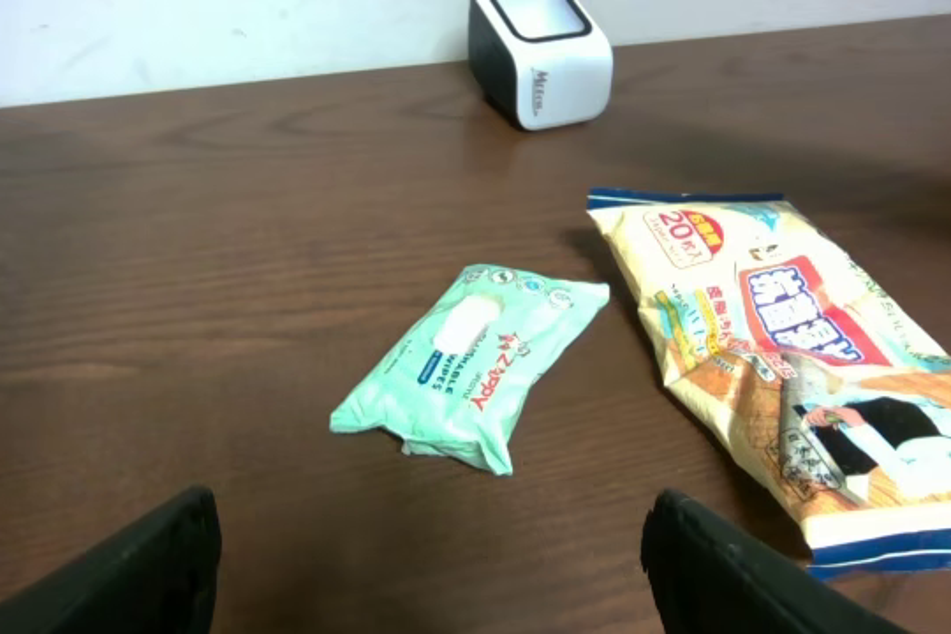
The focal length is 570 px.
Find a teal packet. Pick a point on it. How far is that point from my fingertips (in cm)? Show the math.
Where the fingertips would meet: pixel (422, 521), depth ≈ 9.5 cm
Teal packet: pixel (442, 393), depth ≈ 24.4 cm
Ahead = object depth − fingertip depth = 24.4 − 9.5 = 14.9 cm
Right of the fingertips ≈ 0.7 cm
Down from the fingertips ≈ -0.2 cm
Distance = √(ahead² + right² + down²) = √(14.9² + 0.7² + (-0.2)²) = 14.9 cm
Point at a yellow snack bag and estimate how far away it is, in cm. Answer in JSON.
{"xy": [833, 397], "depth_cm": 21.5}
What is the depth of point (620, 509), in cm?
23.2
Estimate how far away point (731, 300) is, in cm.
26.5
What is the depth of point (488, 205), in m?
0.391
